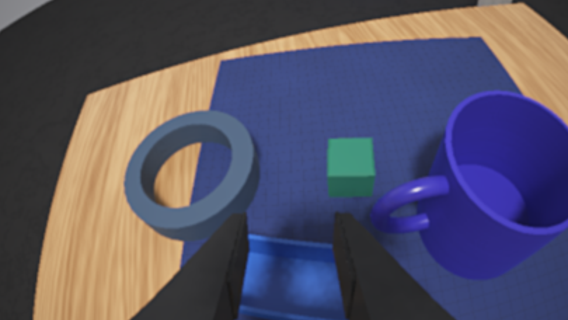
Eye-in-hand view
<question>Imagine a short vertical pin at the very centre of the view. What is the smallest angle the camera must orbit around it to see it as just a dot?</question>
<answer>~37 deg</answer>
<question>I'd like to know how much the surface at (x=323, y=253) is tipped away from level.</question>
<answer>~89 deg</answer>
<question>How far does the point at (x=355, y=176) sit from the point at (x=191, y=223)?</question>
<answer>~4.3 inches</answer>
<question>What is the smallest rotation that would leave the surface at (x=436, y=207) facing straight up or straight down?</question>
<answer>~90 deg</answer>
